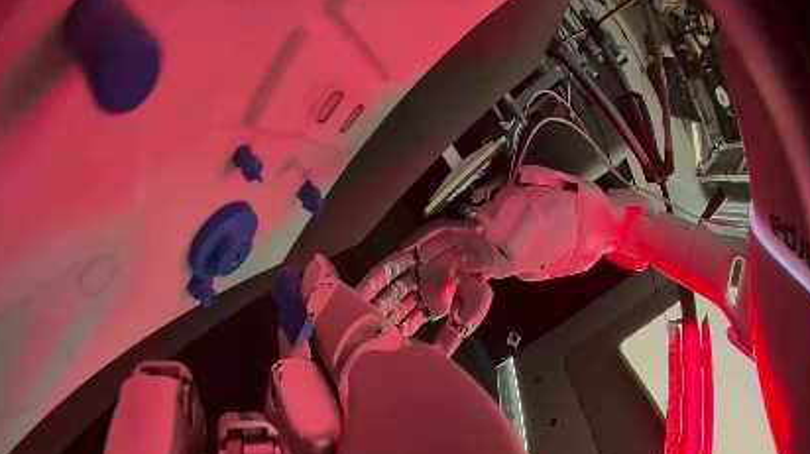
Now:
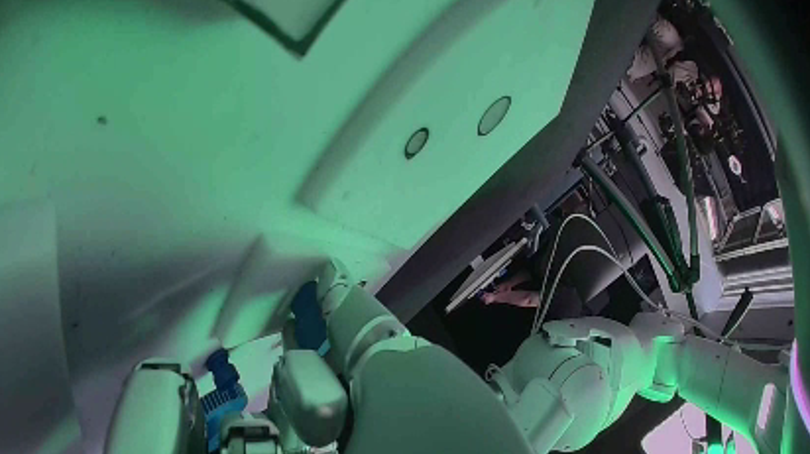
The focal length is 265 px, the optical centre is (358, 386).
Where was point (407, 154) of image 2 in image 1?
out of view
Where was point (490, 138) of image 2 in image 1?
out of view
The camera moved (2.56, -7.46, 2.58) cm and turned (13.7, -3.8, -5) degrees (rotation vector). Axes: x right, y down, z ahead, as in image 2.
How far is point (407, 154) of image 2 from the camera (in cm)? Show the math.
In image 1: out of view, so can't triangulate
Depth ≈ 8.8 cm
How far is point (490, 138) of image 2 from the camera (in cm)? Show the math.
In image 1: out of view, so can't triangulate
Depth ≈ 11.5 cm
